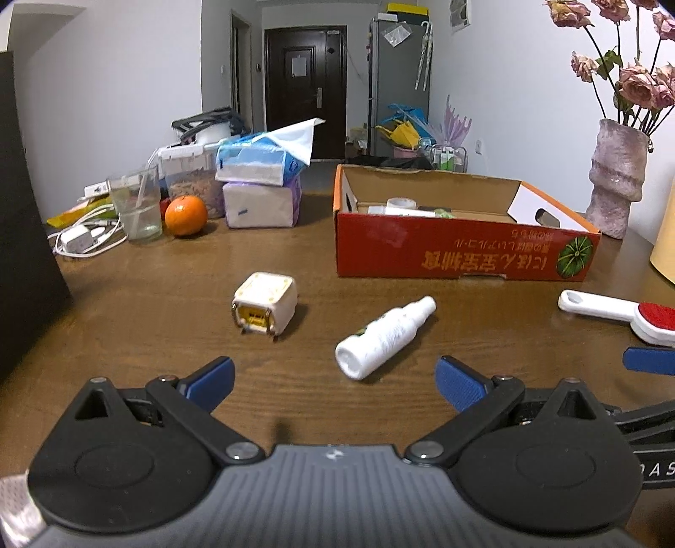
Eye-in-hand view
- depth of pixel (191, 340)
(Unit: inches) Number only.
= 9.5
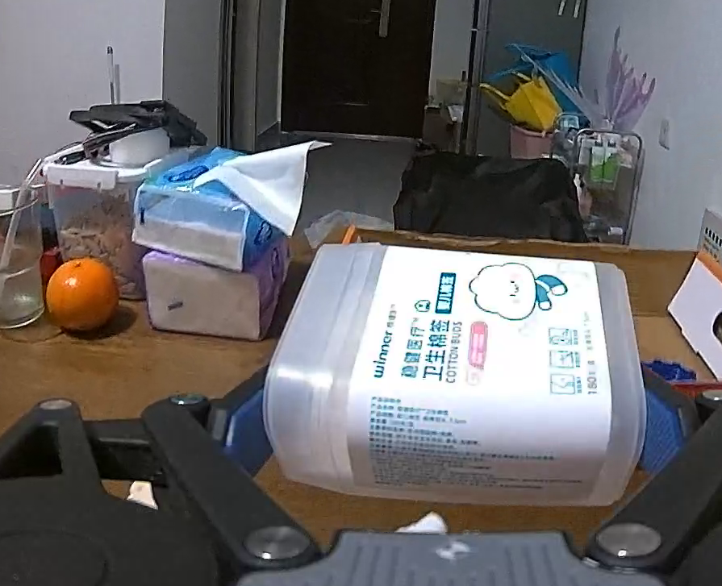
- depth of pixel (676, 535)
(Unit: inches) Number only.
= 2.3
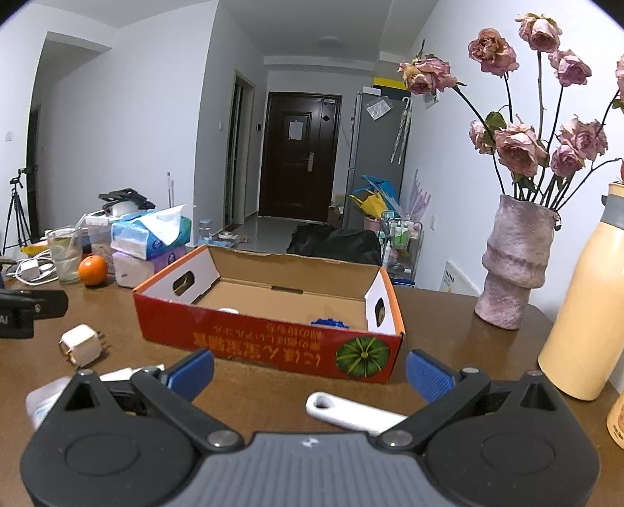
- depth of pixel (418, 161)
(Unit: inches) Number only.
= 92.0
